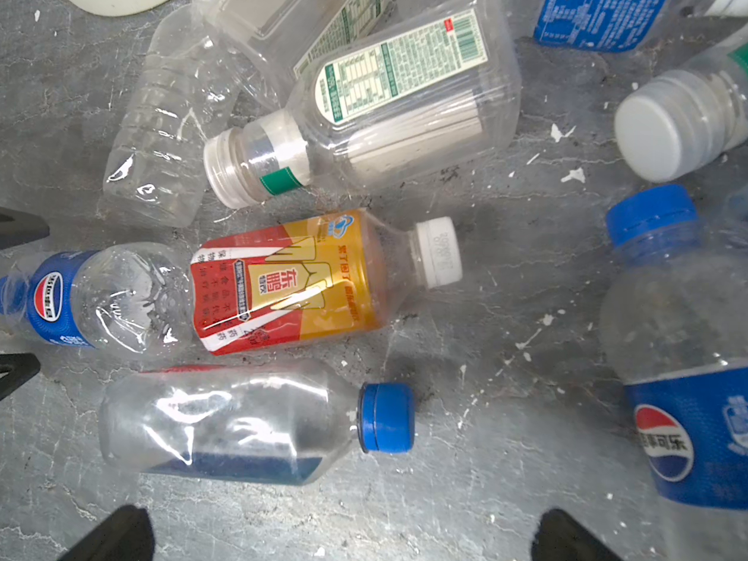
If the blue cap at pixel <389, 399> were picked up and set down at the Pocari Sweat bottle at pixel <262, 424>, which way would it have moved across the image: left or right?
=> Left
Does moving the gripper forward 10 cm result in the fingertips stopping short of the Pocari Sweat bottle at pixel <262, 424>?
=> No
